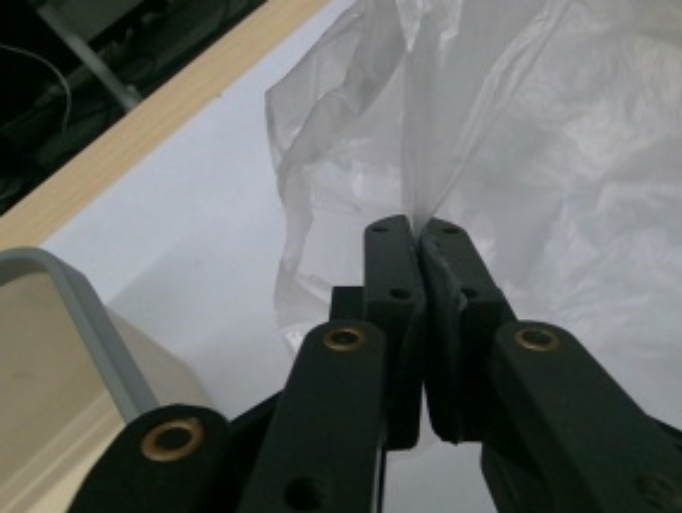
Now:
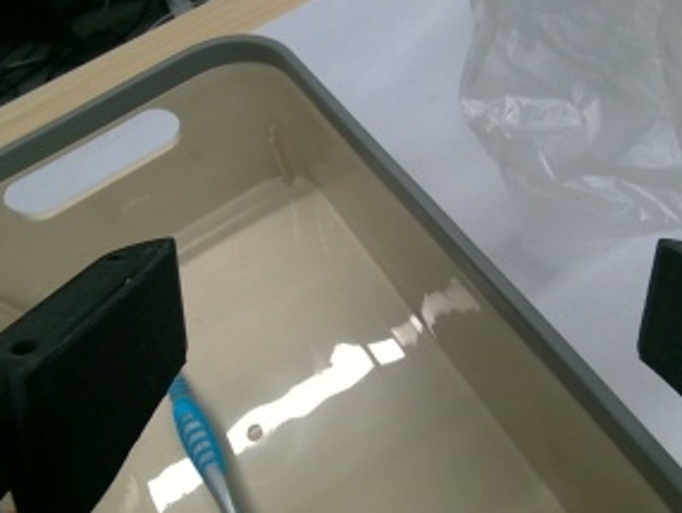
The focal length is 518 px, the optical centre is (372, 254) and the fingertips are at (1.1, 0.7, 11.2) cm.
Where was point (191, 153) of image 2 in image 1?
[16, 375]
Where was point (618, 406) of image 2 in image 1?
out of view
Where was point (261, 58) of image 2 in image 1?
[43, 270]
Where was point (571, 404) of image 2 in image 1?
out of view
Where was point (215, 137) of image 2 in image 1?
[37, 351]
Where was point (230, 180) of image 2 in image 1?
[73, 390]
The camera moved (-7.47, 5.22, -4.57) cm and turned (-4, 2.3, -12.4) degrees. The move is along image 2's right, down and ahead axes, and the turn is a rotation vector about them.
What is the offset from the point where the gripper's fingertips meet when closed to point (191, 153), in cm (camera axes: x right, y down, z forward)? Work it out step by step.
In image 1: (16, 375)
Lens distortion: small
Corrected for the turn = (16, 375) rotated by (4, -2.3, 12.4) degrees = (-26, 258)
Shift in x = -26 - 191 = -217 px
Pixels from centre = -26 - 372 = -398 px
Depth = (focal length * move right - pixels from centre * move ahead) / shift = (518 * (-7.47) - (-398) * (-4.57)) / (-217) = (-3869.46 - 1818.86) / (-217) = -5688.32 / (-217) = 26.2 cm
Right of the camera = (x - centre x) * depth / focal length = (191 - 372) * 26.2 / 518 = -9.2 cm
Down from the camera = (y - centre y) * depth / focal length = (153 - 254) * 26.2 / 518 = -5.1 cm
Offset = (right, down, depth) - fingertips = (-9.2, -5.1, 26.2) - (1.1, 0.7, 11.2) = (-10.3, -5.8, 15.0) cm
Between the fingers? no
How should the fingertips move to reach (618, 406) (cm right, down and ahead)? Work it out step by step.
In image 1: out of view, so can't triangulate
Depth: about 12.3 cm
Right of the camera = (x - centre x) * depth / focal length = (618 - 372) * 12.3 / 518 = 5.8 cm
Down from the camera = (y - centre y) * depth / focal length = (406 - 254) * 12.3 / 518 = 3.6 cm
Offset = (right, down, depth) - fingertips = (5.8, 3.6, 12.3) - (1.1, 0.7, 11.2) = (4.7, 2.9, 1.1) cm
Between the fingers? no
